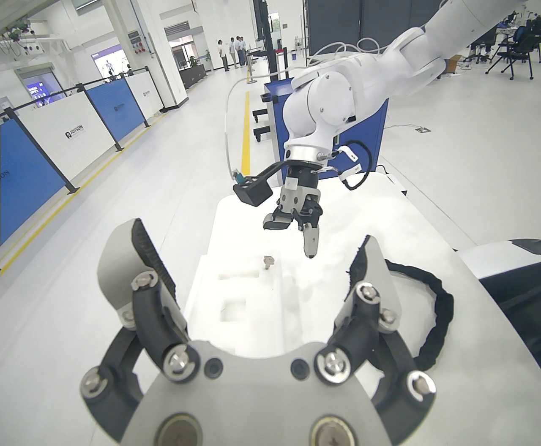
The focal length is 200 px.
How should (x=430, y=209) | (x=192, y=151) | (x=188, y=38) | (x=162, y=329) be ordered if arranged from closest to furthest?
1. (x=162, y=329)
2. (x=430, y=209)
3. (x=192, y=151)
4. (x=188, y=38)

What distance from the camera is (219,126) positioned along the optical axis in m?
3.447

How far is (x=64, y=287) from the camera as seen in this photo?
1.440 metres

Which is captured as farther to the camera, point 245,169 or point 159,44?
point 159,44

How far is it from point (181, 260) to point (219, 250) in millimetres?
940

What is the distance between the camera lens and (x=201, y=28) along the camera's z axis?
17.652ft

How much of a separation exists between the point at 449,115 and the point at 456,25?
3.074 m

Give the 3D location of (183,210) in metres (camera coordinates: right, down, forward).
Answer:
(-0.689, -0.144, 1.837)

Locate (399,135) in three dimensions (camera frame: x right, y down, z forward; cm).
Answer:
(156.1, -101.0, 216.8)

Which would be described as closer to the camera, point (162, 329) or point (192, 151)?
point (162, 329)

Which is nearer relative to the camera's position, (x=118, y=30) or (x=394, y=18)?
(x=394, y=18)

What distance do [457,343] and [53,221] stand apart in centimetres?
337.7

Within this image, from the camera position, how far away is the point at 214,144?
9.492ft

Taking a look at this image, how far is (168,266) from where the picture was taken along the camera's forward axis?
1385mm

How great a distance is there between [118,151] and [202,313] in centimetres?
443.7

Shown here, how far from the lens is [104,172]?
3069 mm

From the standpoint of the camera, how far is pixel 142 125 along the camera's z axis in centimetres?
485.1

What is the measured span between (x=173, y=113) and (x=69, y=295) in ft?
16.980

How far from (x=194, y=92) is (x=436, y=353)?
7407mm

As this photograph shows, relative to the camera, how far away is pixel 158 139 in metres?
3.701

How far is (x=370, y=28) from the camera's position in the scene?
2972 mm

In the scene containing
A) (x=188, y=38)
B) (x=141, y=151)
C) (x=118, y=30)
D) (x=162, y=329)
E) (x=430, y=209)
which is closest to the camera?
(x=162, y=329)

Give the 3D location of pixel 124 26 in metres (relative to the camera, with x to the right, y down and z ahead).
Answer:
(-3.010, -4.491, 4.089)
